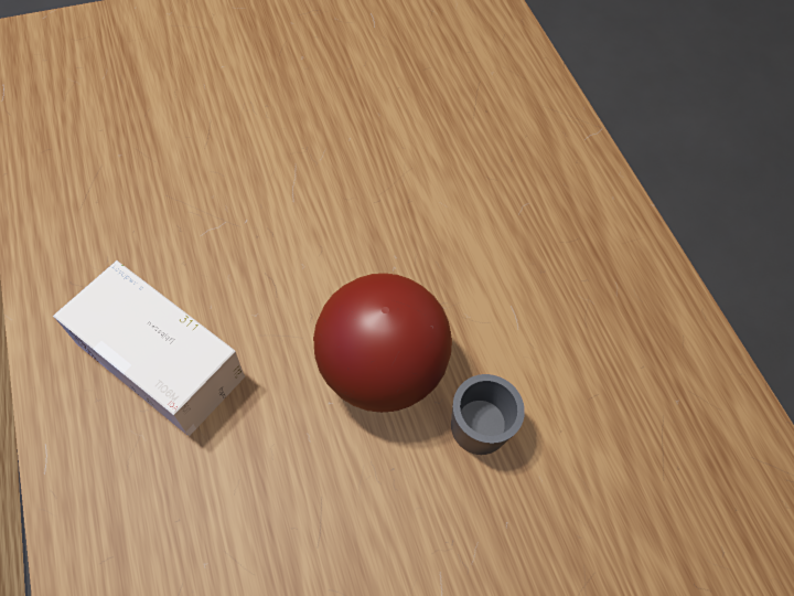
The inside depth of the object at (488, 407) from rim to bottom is 2.5 cm.
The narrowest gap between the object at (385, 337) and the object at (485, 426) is 1.0 cm.
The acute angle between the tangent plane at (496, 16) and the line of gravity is 90 degrees.
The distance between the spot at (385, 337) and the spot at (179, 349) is 11.2 cm.
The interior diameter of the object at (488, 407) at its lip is 3.0 cm.
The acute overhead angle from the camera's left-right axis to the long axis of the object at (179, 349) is 37 degrees.
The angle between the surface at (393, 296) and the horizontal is 15 degrees.
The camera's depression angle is 61 degrees.
